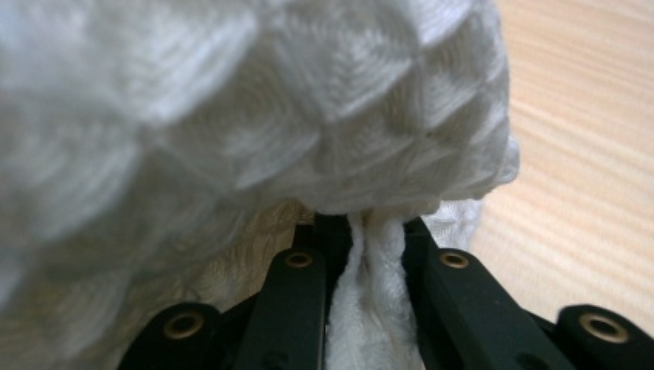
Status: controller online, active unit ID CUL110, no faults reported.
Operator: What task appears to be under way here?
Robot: The gripper seems to be picking up or handling a piece of cloth.
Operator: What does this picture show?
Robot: A close-up of a black gripper pinching a fold of white, waffle-textured cloth above a light wood-grain surface.
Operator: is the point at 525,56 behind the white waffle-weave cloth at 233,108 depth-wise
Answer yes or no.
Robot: yes
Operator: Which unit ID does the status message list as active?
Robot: The active unit ID is CUL110.
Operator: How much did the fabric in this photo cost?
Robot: Can't tell from the photo.
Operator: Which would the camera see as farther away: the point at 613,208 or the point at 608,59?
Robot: the point at 608,59
